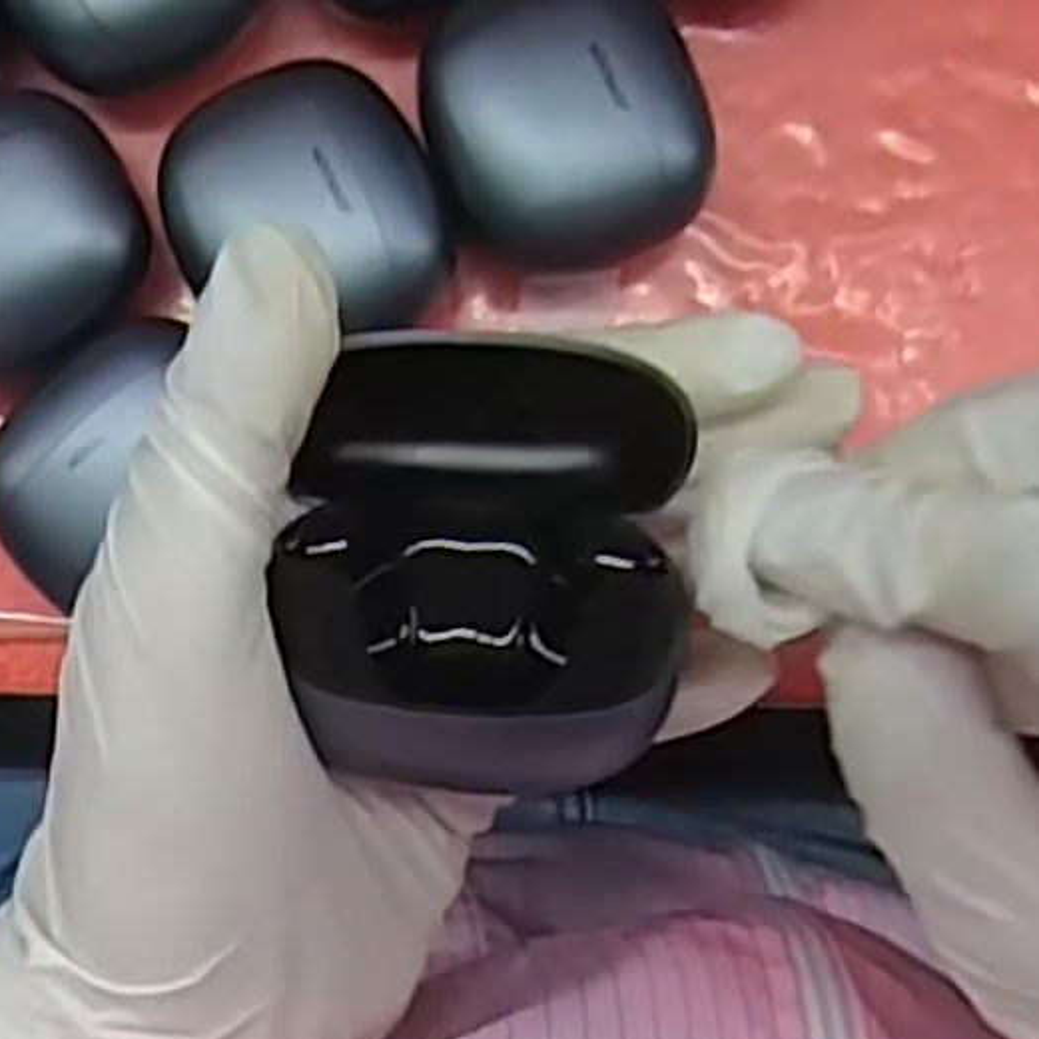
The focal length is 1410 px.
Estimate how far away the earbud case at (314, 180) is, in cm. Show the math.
Endpoints: (157, 195), (439, 197)
Actual span ≈ 5.5 cm
Span in the image = √((439 − 157)² + (197 − 195)²) = 282 px
Depth = focal length × actual span / span in the image = 1410 × 5.5 / 282 = 27.5 cm
